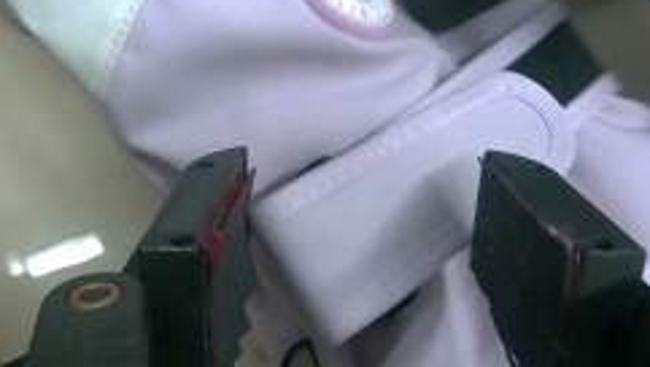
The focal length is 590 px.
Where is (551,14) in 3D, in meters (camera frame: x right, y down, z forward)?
(0.051, -0.038, 0.131)

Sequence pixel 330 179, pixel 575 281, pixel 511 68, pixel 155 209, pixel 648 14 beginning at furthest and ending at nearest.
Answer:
pixel 155 209 > pixel 648 14 > pixel 511 68 > pixel 330 179 > pixel 575 281

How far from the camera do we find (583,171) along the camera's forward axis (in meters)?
0.113

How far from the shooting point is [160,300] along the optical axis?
0.215ft

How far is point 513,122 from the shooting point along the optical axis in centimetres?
10.7

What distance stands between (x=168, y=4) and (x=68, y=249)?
99 millimetres

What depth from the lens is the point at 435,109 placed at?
0.371ft

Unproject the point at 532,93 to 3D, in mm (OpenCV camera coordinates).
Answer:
(40, -17, 113)

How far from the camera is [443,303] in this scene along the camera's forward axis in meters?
0.093

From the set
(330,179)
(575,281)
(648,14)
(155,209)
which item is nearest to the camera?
(575,281)

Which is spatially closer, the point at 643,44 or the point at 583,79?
the point at 583,79

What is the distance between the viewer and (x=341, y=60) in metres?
0.114

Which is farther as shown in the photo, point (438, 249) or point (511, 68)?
point (511, 68)

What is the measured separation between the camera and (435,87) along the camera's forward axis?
121 millimetres

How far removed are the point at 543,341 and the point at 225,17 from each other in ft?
0.230

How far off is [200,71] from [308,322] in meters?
0.045

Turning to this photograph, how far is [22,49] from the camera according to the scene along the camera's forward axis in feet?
0.643

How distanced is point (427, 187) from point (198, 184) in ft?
0.140

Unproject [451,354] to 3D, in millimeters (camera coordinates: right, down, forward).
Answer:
(20, 27, 93)

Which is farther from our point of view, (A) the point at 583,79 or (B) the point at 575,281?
(A) the point at 583,79

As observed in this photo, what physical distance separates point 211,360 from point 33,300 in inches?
4.81

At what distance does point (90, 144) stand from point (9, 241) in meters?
0.038

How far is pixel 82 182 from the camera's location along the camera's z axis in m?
0.182
